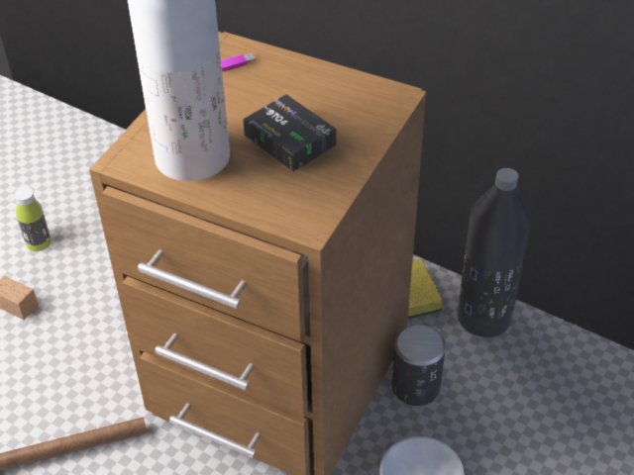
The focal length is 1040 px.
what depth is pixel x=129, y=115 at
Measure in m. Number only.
2.51
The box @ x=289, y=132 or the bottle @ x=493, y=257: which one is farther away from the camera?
bottle
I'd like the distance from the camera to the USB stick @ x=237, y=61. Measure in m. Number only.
1.33
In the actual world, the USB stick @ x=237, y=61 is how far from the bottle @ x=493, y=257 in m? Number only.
0.48
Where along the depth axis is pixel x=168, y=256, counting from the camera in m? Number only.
1.23
